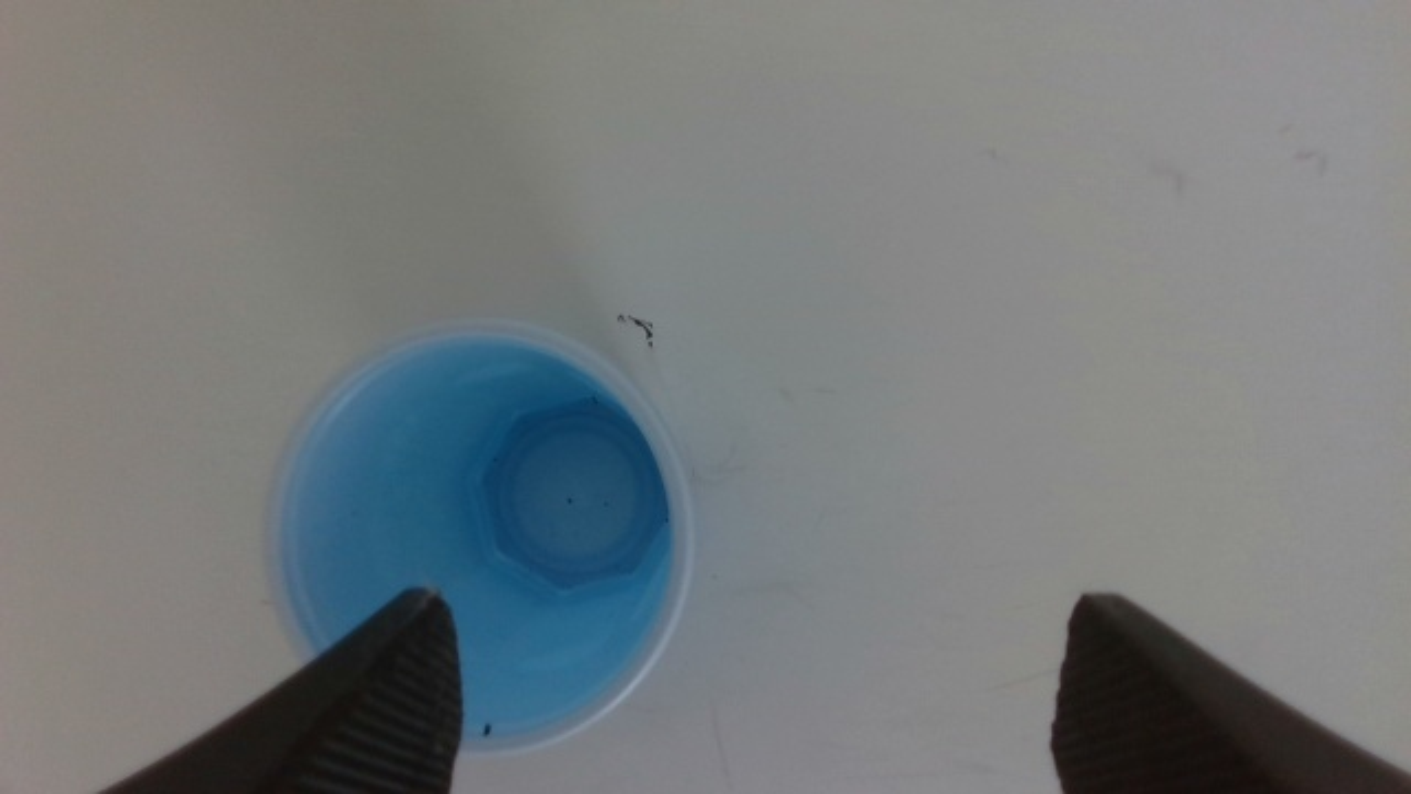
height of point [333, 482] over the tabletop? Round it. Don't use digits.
Seven centimetres.
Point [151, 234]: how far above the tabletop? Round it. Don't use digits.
Zero centimetres.
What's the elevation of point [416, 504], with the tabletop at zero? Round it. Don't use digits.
Three centimetres.
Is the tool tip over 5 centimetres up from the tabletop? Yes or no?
Yes.
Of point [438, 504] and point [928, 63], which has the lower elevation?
Point [928, 63].
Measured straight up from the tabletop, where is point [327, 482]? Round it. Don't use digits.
Seven centimetres.
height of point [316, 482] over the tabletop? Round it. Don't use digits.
Seven centimetres.
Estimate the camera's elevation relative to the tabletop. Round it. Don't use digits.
Twenty-four centimetres.
